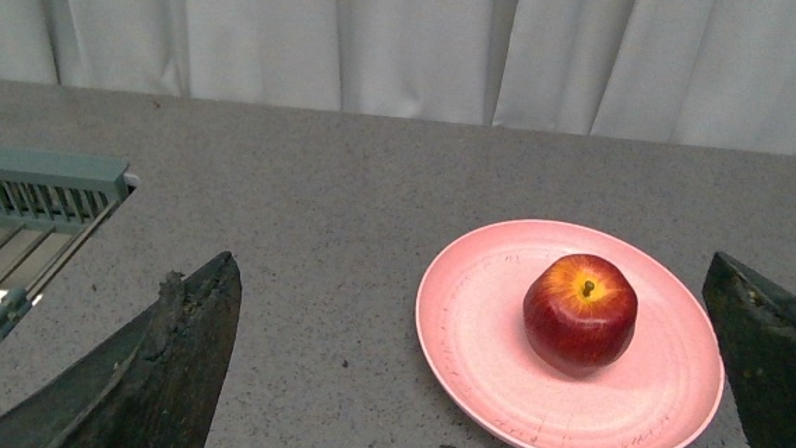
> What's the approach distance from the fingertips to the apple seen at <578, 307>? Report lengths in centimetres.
approx. 20.0 cm
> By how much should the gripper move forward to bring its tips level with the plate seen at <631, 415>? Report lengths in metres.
approx. 0.168 m
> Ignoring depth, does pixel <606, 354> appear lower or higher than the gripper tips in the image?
lower
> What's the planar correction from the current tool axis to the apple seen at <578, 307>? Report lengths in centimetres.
right by 10.1 cm; down by 20.3 cm
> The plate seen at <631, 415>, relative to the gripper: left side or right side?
right
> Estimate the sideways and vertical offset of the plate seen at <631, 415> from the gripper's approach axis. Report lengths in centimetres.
right by 14.1 cm; down by 27.4 cm
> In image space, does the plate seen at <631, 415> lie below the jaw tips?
yes
